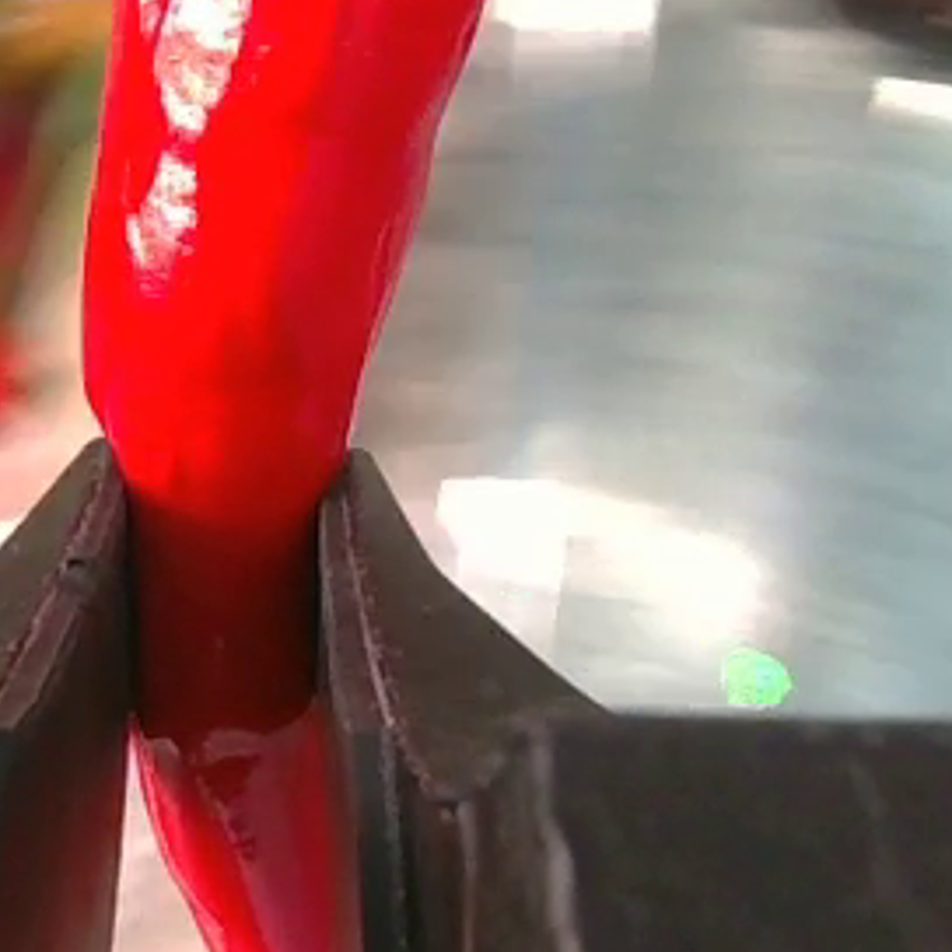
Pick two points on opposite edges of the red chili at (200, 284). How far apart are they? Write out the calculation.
Physical size ≈ 2.7 cm
Opposite edges: (84, 273), (387, 304)
Size in pixels = √((387 - 84)² + (304 - 273)²) = 305 px
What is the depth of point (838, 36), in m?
0.273
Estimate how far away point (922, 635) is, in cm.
26.3
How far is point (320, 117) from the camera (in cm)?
10.8
